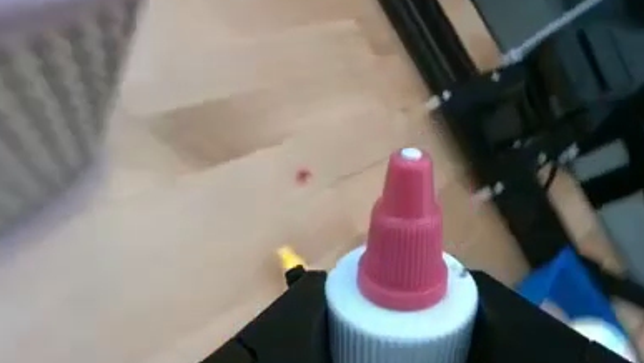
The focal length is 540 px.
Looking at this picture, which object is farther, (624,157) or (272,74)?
(624,157)

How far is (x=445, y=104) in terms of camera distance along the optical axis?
0.55m

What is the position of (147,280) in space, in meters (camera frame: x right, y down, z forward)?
(-0.106, 0.060, 0.329)

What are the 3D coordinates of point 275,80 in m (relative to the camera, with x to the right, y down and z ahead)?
(-0.038, -0.083, 0.453)

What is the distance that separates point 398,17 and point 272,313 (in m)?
0.54

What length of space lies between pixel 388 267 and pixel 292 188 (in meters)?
0.34

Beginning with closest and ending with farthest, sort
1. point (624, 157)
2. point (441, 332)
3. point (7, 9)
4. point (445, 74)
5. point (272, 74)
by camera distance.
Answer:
point (441, 332) → point (7, 9) → point (272, 74) → point (445, 74) → point (624, 157)

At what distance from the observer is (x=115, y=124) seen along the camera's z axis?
35.8 centimetres

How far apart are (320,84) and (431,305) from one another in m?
0.41

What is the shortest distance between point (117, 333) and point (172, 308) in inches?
1.39

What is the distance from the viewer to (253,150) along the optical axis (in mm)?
413

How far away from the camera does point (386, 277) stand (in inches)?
3.34

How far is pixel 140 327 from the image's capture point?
0.32 m

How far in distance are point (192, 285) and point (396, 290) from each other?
0.28m

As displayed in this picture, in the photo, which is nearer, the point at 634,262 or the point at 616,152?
the point at 634,262

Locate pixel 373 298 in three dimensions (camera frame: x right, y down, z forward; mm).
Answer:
(8, 19, 86)

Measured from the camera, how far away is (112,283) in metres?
0.32

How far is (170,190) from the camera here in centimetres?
36.1

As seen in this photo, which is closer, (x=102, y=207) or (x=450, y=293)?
(x=450, y=293)

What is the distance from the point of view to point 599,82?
458 millimetres

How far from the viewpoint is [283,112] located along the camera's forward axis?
44.5 centimetres

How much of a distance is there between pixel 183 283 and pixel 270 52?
21.6 cm

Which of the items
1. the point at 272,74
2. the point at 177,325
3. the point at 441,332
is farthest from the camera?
the point at 272,74
